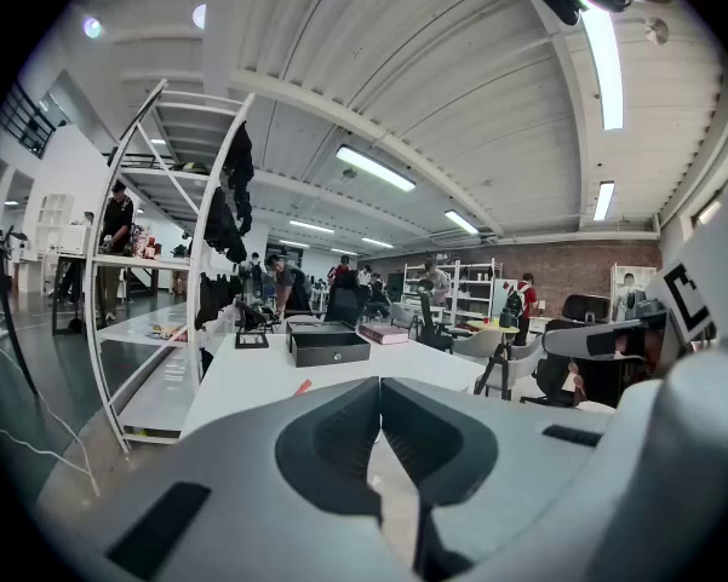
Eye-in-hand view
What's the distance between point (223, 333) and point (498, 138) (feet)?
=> approx 14.7 feet
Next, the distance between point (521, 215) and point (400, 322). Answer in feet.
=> That's roughly 11.2 feet.
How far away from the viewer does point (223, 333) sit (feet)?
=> Roughly 7.9 feet.
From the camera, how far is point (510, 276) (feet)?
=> 12.0 feet.
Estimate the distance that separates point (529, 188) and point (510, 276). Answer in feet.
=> Best guess: 7.5 feet.
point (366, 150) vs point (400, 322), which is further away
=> Point (400, 322), it's more distant.
